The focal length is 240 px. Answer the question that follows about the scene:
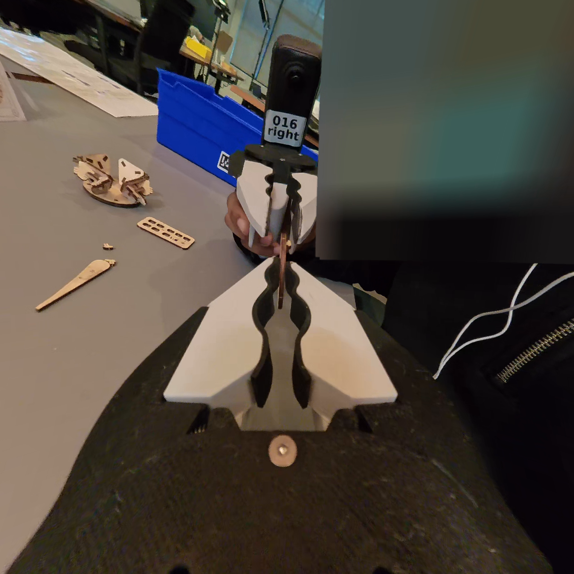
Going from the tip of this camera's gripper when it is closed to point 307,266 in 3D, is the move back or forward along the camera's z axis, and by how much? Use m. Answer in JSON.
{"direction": "forward", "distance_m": 0.195}

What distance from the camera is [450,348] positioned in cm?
19.9

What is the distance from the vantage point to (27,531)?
9.4 centimetres

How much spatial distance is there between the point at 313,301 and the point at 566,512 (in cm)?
18.0

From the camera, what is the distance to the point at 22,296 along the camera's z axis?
15.1 cm

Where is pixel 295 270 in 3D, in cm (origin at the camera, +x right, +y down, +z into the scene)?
(0.4, -0.9, 12.3)

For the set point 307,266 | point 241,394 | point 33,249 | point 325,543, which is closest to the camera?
point 325,543

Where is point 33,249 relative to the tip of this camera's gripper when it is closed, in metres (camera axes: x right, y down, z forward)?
(-0.186, -0.013, 0.024)

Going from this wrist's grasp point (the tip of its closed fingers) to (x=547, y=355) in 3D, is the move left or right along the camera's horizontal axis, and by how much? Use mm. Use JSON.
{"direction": "right", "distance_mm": 166}

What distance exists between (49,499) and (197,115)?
46.7 centimetres

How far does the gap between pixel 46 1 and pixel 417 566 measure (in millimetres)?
2825

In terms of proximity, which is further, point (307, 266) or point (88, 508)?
point (307, 266)

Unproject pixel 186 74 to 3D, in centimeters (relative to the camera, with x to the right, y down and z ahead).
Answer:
(-135.0, -284.7, 323.3)

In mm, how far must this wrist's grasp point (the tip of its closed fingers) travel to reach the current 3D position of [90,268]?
153

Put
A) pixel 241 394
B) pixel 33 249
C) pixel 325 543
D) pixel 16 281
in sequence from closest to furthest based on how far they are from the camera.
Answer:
1. pixel 325 543
2. pixel 241 394
3. pixel 16 281
4. pixel 33 249

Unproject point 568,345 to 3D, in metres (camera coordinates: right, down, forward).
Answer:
(0.171, 0.036, 0.146)

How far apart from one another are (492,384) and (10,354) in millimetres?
307

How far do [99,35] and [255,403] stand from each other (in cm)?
240.6

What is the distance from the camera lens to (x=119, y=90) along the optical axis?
0.529 metres

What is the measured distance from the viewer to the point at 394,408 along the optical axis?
0.204ft

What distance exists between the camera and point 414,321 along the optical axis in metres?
0.260

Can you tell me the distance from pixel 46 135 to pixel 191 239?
217 mm

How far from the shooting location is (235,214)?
232mm

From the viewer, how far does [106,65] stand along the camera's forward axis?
157.5cm

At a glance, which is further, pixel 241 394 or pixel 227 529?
pixel 241 394

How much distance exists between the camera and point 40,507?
9.9 centimetres
